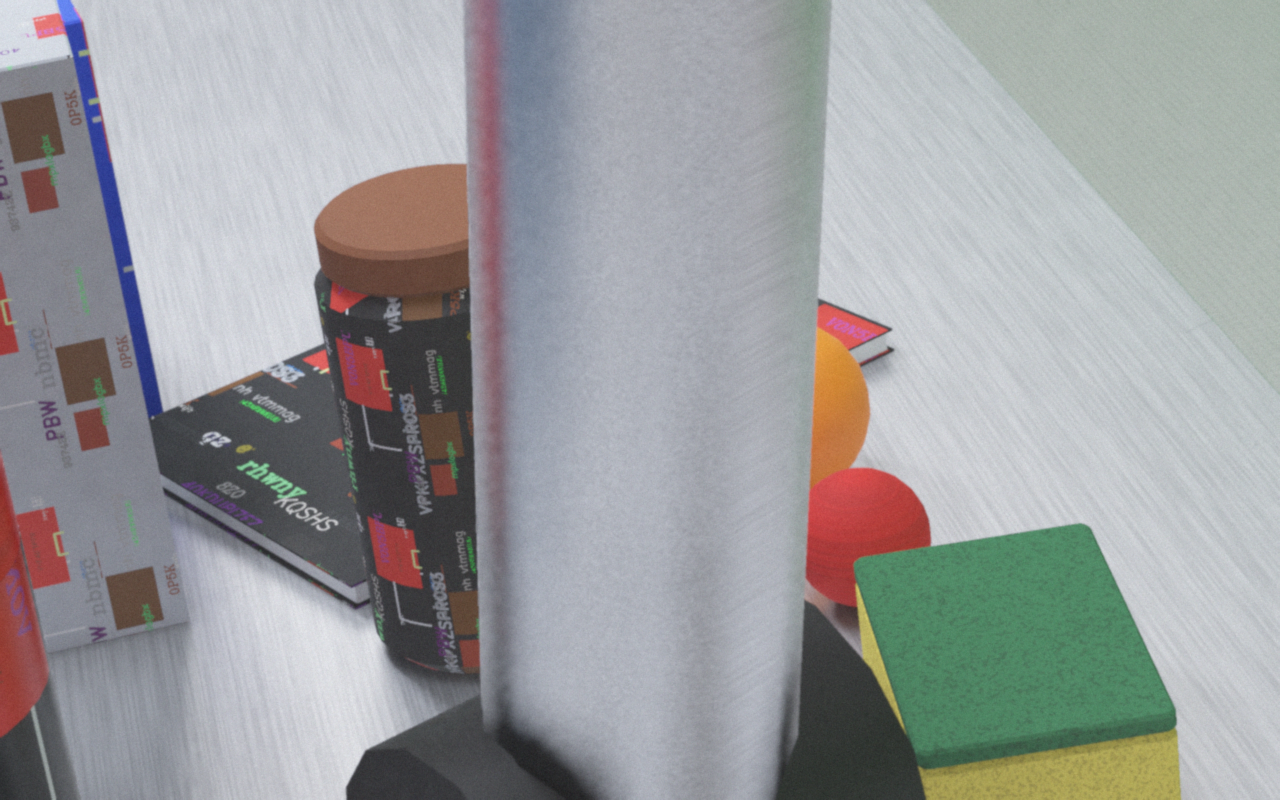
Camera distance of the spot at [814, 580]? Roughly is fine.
1037 mm.
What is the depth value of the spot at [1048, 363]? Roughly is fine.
1181 mm.
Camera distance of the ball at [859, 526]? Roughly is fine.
1024 mm.
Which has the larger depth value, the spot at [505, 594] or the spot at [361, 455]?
The spot at [361, 455].
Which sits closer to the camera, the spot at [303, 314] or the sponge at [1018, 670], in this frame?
The sponge at [1018, 670].
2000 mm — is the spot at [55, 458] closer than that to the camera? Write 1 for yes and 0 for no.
1
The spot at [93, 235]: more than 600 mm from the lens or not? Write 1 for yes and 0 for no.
1
